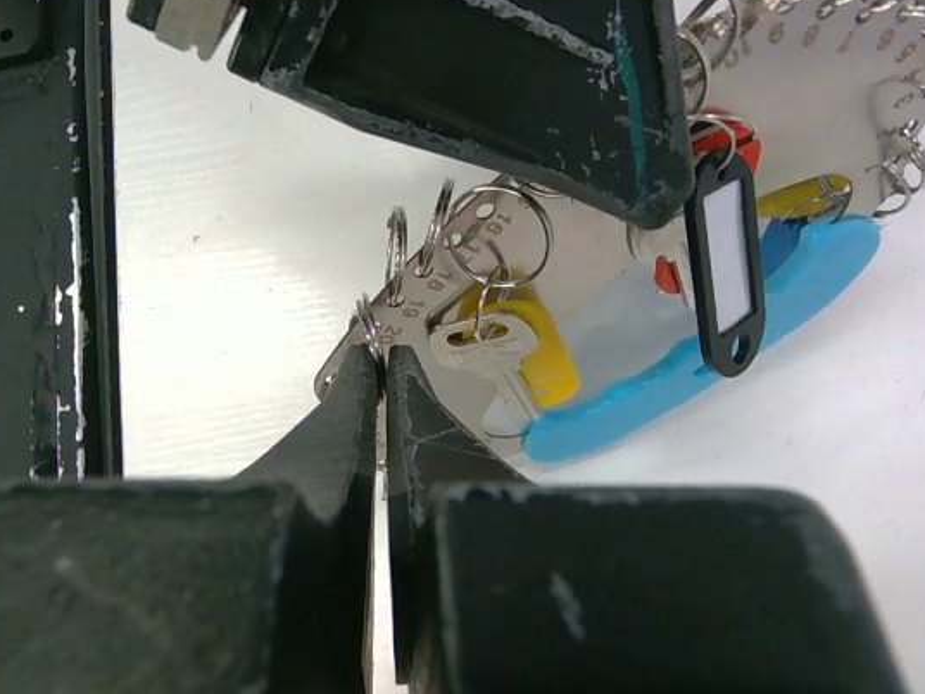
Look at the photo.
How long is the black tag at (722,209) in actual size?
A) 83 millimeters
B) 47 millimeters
B
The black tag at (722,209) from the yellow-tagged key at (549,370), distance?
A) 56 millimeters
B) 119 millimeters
A
